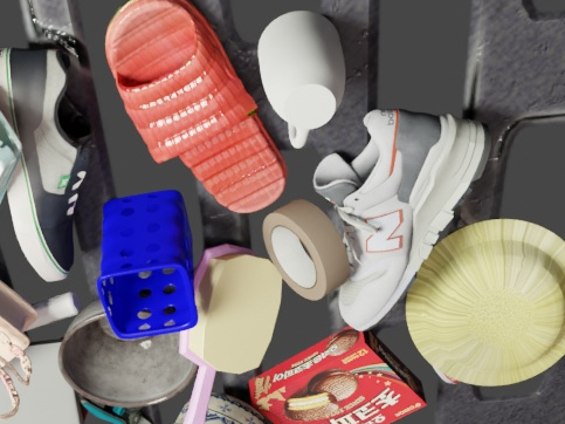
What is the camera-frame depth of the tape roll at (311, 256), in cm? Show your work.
Edge pixels: (279, 207), (334, 291)
Actual span across the view ≈ 9.5 cm
Span in the image = sqrt((334 - 279)^2 + (291 - 207)^2) = 100 px
Focal length ≈ 1070 px
Distance from the camera = focal length * actual span / span in the image = 1070 * 9.5 / 100 = 101.7 cm
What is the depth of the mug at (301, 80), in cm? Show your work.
Edge pixels: (278, 16), (304, 145)
Actual span across the view ≈ 11.2 cm
Span in the image = sqrt((304 - 278)^2 + (145 - 16)^2) = 132 px
Distance from the camera = focal length * actual span / span in the image = 1070 * 11.2 / 132 = 90.8 cm
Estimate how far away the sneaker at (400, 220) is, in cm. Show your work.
Edge pixels: (475, 121), (345, 324)
Actual span across the view ≈ 22.7 cm
Span in the image = sqrt((475 - 345)^2 + (324 - 121)^2) = 241 px
Distance from the camera = focal length * actual span / span in the image = 1070 * 22.7 / 241 = 100.8 cm
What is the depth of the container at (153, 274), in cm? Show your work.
Edge pixels: (148, 192), (148, 337)
Actual span across the view ≈ 13.8 cm
Span in the image = 337 - 192 = 145 px
Distance from the camera = focal length * actual span / span in the image = 1070 * 13.8 / 145 = 101.8 cm
